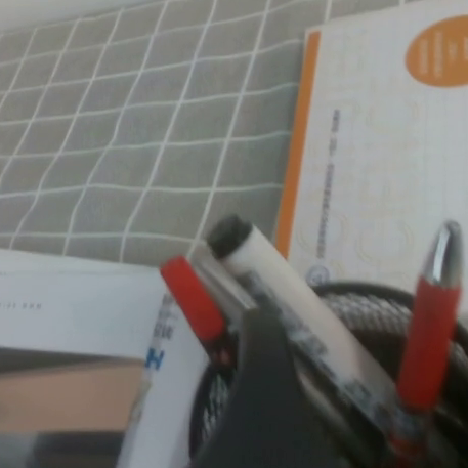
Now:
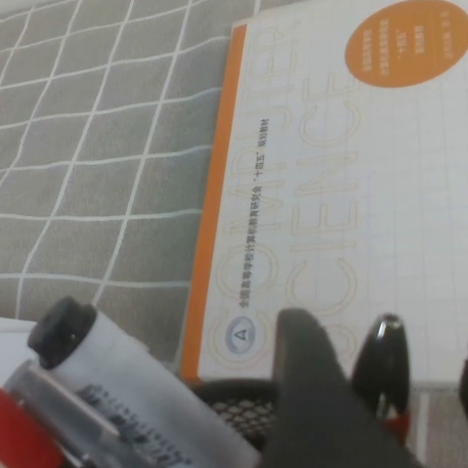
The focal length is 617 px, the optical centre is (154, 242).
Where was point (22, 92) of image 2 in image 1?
[115, 83]
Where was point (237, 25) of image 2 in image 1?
[311, 30]
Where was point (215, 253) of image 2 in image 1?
[295, 216]
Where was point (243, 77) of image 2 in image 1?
[317, 75]
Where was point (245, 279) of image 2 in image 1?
[321, 236]
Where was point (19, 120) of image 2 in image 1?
[114, 106]
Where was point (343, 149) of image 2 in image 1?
[403, 136]
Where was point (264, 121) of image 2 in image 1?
[336, 111]
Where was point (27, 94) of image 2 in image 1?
[120, 84]
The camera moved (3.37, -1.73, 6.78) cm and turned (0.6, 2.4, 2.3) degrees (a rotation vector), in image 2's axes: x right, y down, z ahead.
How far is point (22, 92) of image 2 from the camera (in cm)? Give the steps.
Match in image 1: (115, 83)
Lens distortion: small
Without the rotation = (115, 83) rotated by (-0.6, -2.4, -2.3) degrees = (83, 92)
Shift in x = 83 - 22 = 61 px
Pixels from centre = 83 - 154 = -71 px
Depth = (focal length * move right - pixels from centre * move ahead) / shift = (617 * 3.37 - (-71) * 6.78) / 61 = (2079.29 - (-481.38)) / 61 = 2560.67 / 61 = 42.0 cm
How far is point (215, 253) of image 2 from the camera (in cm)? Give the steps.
Match in image 1: (295, 216)
Lens distortion: small
Without the rotation = (295, 216) rotated by (-0.6, -2.4, -2.3) degrees = (267, 218)
Shift in x = 267 - 215 = 52 px
Pixels from centre = 267 - 154 = 113 px
Depth = (focal length * move right - pixels from centre * move ahead) / shift = (617 * 3.37 - 113 * 6.78) / 52 = (2079.29 - 766.14) / 52 = 1313.15 / 52 = 25.3 cm
